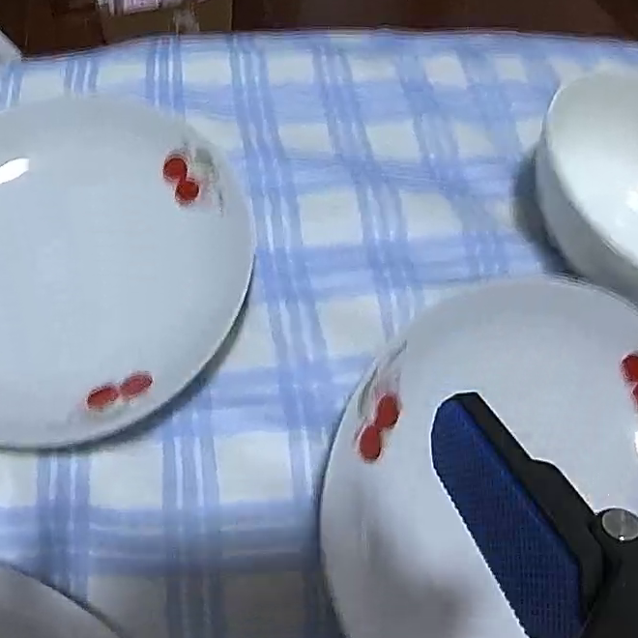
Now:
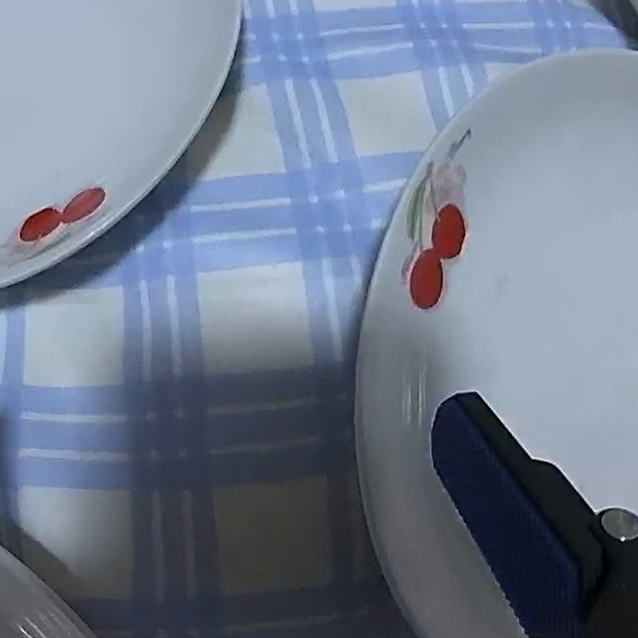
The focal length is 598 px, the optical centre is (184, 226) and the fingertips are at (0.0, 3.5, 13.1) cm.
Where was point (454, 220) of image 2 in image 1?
[392, 404]
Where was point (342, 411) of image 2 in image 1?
[312, 532]
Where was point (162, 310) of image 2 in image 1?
[190, 460]
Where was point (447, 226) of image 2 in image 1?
[386, 408]
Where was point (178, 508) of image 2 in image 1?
[199, 591]
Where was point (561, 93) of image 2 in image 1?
[477, 310]
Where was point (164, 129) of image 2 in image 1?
[195, 337]
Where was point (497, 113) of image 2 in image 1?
[428, 327]
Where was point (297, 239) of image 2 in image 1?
[283, 415]
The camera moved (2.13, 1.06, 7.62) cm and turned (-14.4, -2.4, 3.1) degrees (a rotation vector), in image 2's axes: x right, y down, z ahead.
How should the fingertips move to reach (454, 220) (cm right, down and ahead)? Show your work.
Same point in image 1: (392, 404)
Lens distortion: large, but it mostly cancels out here
Corrected for the turn = (392, 404) rotated by (14.4, 2.4, -3.1) degrees = (417, 239)
Parallax in x = 417 - 454 = -37 px
Pixels from centre = 417 - 184 = 233 px
Depth = (focal length * move right - pixels from centre * move ahead) / parallax = (598 * 2.13 - 233 * 7.62) / (-37) = (1273.74 - 1775.46) / (-37) = -501.72 / (-37) = 13.6 cm
Right of the camera ≈ 6.6 cm
Down from the camera ≈ -0.1 cm
From the fingertips = (right, down, depth) - fingertips = (6.6, -0.1, 13.6) - (0.0, 3.5, 13.1) = (6.6, -3.6, 0.5) cm
Between the fingers? no
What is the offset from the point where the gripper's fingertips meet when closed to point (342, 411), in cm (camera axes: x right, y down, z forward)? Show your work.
Same point in image 1: (312, 532)
Lens distortion: too large to triangulate
Estimated depth ≈ 14.3 cm
Right of the camera ≈ 4.0 cm
Down from the camera ≈ 4.7 cm
From the fingertips = (right, down, depth) - fingertips = (4.0, 4.7, 14.3) - (0.0, 3.5, 13.1) = (4.0, 1.2, 1.2) cm
Between the fingers? maybe
